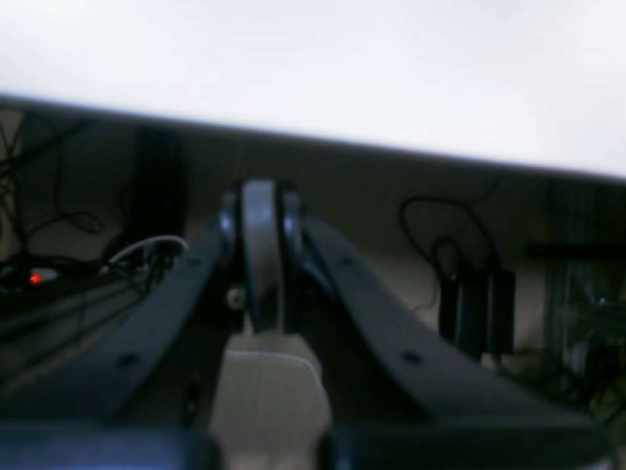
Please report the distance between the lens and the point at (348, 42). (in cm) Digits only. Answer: 10.0
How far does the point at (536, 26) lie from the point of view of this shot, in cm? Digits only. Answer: 11.5
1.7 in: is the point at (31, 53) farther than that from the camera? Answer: yes
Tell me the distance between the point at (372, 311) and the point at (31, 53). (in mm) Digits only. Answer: 101
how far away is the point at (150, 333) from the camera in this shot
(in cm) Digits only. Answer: 6.0
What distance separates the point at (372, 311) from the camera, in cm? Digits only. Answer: 6.9
